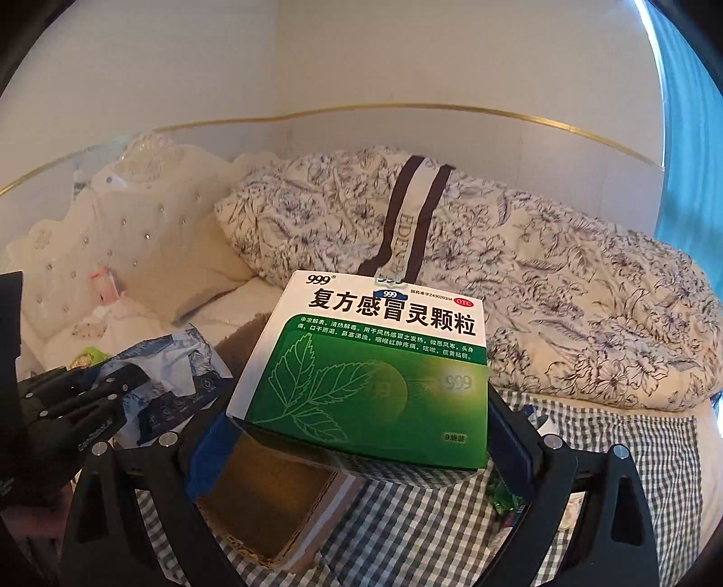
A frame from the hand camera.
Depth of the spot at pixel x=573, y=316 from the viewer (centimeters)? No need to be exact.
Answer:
46 cm
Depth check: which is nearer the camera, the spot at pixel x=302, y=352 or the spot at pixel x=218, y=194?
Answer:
The spot at pixel x=302, y=352
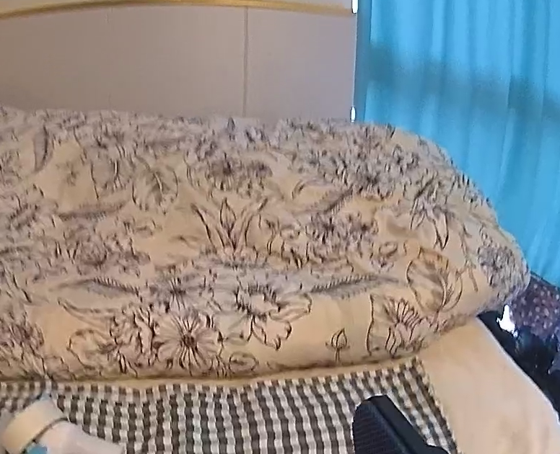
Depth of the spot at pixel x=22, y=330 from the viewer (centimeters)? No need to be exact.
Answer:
50 cm
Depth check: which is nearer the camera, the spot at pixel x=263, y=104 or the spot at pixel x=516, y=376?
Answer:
The spot at pixel x=516, y=376
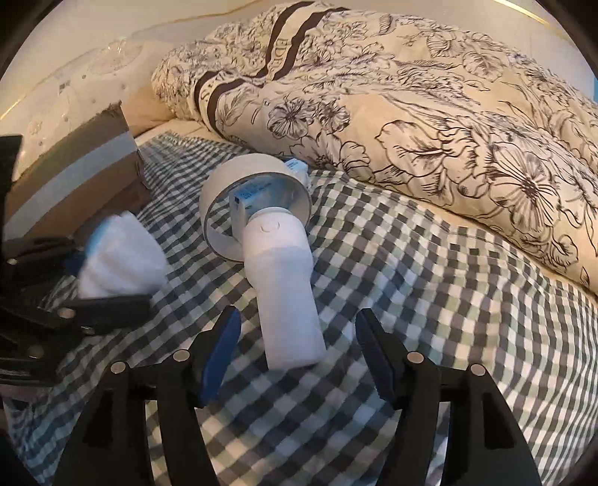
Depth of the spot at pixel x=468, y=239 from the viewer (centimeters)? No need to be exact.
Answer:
16 cm
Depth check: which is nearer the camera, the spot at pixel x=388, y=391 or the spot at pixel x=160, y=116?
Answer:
The spot at pixel x=388, y=391
